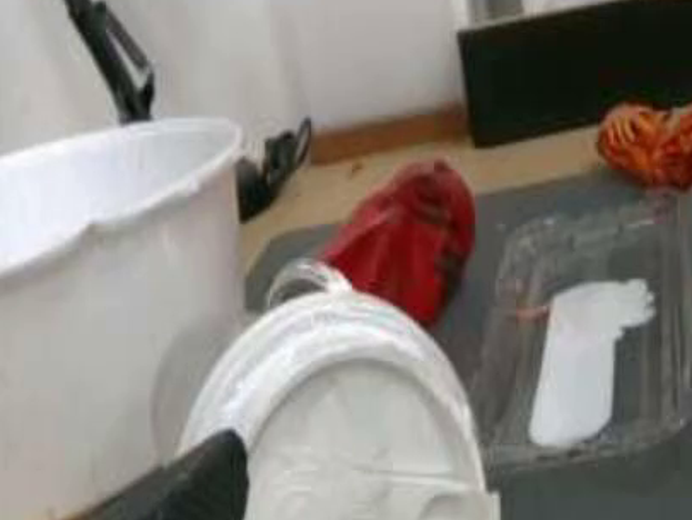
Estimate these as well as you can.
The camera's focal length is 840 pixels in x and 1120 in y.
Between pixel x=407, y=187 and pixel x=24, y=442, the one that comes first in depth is pixel x=24, y=442.
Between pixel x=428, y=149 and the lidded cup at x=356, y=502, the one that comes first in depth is the lidded cup at x=356, y=502.
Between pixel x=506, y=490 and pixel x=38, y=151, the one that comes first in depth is pixel x=506, y=490.
